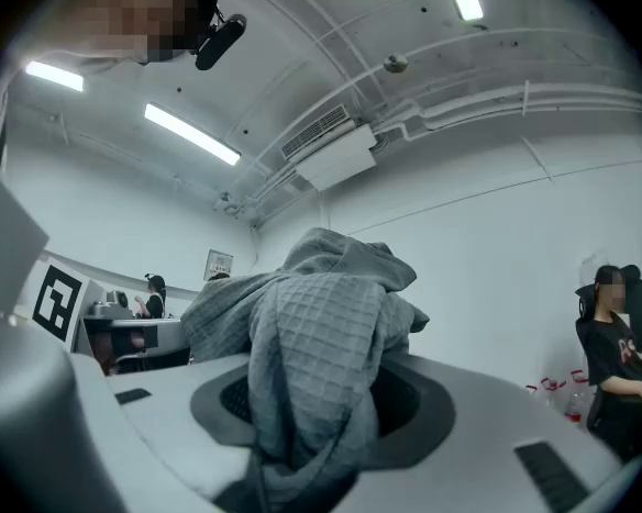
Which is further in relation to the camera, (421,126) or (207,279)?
(207,279)

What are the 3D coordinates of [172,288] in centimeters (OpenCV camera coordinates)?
(-230.2, 47.2, 203.5)

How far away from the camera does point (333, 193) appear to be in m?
2.469

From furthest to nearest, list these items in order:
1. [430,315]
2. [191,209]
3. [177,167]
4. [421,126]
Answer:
1. [191,209]
2. [177,167]
3. [421,126]
4. [430,315]

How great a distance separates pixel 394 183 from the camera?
1.856 meters

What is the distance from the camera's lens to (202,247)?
2533 mm

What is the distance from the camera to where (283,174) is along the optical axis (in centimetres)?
233.6

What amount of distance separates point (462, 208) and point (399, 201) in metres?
0.672

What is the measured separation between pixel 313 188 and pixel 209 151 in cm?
156.1

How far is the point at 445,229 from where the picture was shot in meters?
1.361

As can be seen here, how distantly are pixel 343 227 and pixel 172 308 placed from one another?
2.822 m

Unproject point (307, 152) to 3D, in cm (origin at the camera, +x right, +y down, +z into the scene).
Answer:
(-16.3, -125.2, 181.2)

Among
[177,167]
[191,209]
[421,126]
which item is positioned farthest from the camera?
[191,209]

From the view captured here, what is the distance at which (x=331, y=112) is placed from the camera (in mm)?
1417

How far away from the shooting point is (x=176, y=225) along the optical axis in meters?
2.208

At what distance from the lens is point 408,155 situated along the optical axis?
181.7 cm

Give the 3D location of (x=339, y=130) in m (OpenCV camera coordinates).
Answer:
(0.194, -1.363, 1.551)

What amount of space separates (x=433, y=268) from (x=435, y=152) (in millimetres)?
1436

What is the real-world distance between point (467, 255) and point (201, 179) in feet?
12.183

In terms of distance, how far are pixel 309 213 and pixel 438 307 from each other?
7.108 ft

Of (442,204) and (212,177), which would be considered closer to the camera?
(442,204)

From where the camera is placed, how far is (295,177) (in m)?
2.424

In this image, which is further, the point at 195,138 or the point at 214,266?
the point at 214,266
